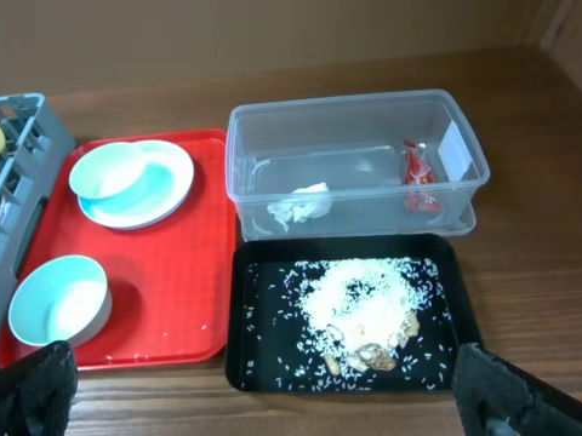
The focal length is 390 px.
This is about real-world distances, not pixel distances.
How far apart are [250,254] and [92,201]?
0.839ft

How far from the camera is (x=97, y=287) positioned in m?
0.490

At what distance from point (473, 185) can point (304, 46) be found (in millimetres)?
466

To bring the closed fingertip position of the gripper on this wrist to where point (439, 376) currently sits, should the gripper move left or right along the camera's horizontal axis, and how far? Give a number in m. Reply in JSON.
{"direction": "right", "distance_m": 0.165}

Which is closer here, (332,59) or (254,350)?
(254,350)

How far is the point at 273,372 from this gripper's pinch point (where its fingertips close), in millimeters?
371

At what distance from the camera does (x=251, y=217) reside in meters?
0.507

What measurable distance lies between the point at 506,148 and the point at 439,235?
0.251 meters

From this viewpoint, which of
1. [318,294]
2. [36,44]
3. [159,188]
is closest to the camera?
[318,294]

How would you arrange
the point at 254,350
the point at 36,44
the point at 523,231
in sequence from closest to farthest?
1. the point at 254,350
2. the point at 523,231
3. the point at 36,44

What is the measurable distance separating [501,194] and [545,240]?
0.282 feet

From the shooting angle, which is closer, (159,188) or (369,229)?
(369,229)

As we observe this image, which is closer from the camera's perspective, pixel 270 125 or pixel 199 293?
pixel 199 293

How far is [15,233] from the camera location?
1.695ft

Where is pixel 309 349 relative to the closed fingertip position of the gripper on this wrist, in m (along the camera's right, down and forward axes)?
(0.028, 0.116, 0.359)

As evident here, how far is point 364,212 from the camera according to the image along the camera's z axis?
51.6cm

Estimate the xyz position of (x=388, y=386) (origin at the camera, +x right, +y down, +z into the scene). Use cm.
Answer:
(10.3, 18.0, 42.6)

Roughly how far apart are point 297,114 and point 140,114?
13.66 inches

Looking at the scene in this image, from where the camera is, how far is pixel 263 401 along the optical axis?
42.2 cm

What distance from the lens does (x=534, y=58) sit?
2.578ft

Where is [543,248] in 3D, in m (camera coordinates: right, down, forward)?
(0.324, 0.040, 0.526)

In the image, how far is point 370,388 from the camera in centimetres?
42.6

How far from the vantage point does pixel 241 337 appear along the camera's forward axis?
0.463 metres

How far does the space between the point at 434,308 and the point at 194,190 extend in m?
0.379

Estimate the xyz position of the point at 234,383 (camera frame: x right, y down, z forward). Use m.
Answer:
(-0.061, 0.179, 0.421)

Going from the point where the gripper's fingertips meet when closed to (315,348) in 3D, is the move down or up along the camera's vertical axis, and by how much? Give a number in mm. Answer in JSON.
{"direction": "down", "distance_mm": 115}

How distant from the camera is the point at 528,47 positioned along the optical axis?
81.0 cm
